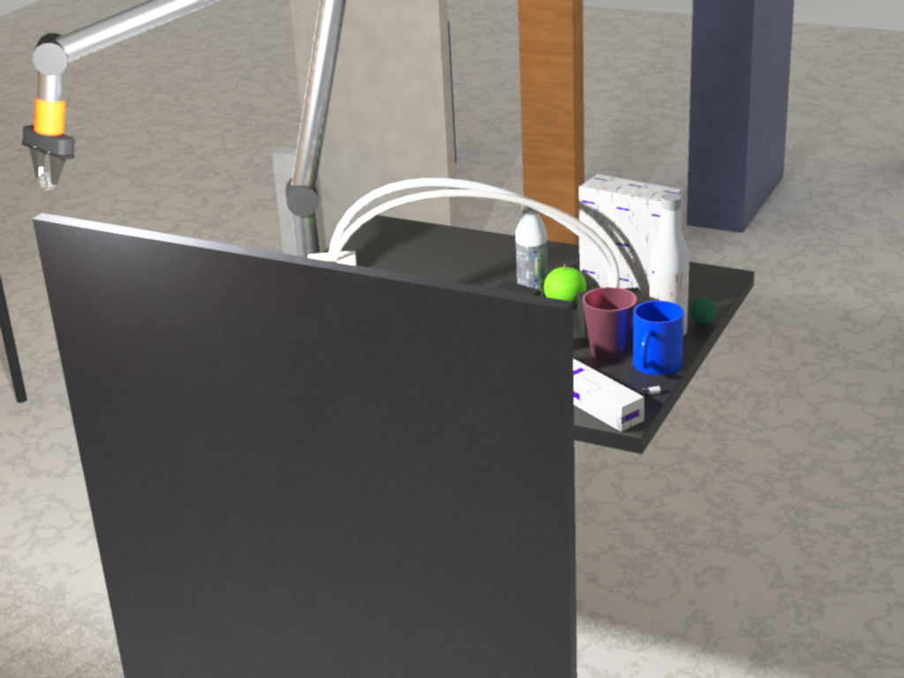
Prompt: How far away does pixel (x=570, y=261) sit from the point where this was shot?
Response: ~2.58 meters.

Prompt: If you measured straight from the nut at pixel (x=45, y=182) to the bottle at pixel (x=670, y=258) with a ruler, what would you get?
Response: ~1.00 meters.

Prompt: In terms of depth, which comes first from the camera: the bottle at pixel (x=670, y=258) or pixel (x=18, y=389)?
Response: The bottle at pixel (x=670, y=258).

